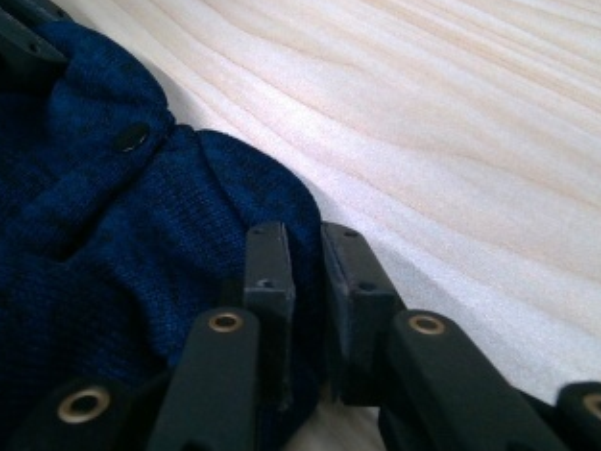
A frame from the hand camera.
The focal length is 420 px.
The Euclidean distance from the spot at pixel (358, 114) to the dark snap at (133, 137) measures 6.8 centimetres.
In the comparison between the garment at (45, 284) and the dark snap at (133, 137), the closer to the camera is the garment.
Of the spot at pixel (502, 200) and the spot at pixel (331, 25), the one sitting further away is the spot at pixel (331, 25).
The depth of the spot at pixel (108, 233) is 9.3 centimetres.
